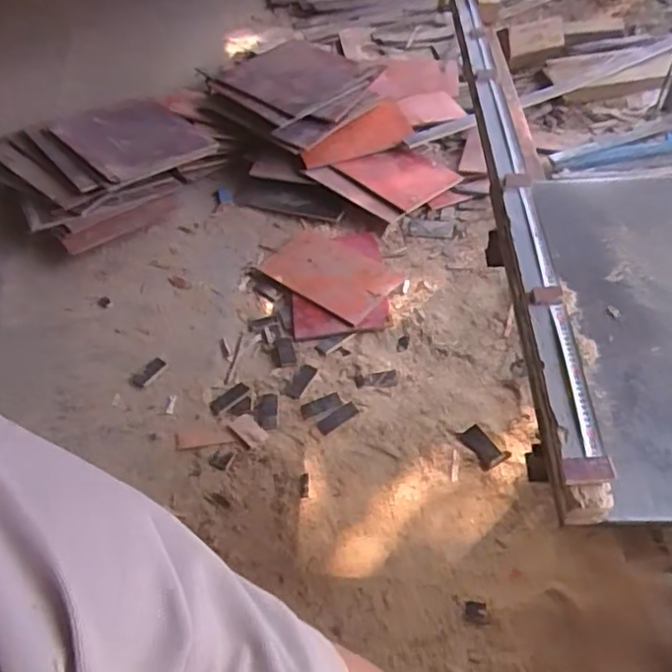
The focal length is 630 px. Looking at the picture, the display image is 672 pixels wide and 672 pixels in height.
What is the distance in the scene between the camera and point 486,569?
153.8 centimetres

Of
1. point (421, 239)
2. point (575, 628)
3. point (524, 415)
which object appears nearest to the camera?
point (575, 628)

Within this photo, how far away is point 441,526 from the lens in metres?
1.61

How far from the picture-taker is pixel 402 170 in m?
2.39

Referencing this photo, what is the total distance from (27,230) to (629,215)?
1.83 meters

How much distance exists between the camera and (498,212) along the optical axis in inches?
48.21

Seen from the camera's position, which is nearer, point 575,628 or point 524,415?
point 575,628

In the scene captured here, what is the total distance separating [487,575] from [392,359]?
0.68 m

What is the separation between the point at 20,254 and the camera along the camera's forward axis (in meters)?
2.11

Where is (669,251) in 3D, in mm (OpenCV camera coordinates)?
(587, -148, 1117)

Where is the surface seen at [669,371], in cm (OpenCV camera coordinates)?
(51.0, 5.5, 97.1)

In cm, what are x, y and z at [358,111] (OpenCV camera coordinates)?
(8.4, -85.1, 240.9)

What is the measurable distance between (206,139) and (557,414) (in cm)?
181.0

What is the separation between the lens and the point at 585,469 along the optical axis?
0.79 m

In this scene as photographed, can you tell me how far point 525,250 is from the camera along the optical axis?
3.544 ft

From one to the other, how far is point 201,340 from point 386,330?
582 millimetres

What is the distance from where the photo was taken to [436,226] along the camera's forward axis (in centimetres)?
229.5

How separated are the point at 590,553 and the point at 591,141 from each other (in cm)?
160.9

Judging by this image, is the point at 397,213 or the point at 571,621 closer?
the point at 571,621

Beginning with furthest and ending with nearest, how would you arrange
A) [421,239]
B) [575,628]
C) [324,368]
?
[421,239] > [324,368] > [575,628]

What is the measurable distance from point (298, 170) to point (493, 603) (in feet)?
5.17

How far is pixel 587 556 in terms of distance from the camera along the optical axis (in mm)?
1469

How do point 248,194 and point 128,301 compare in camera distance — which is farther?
point 248,194
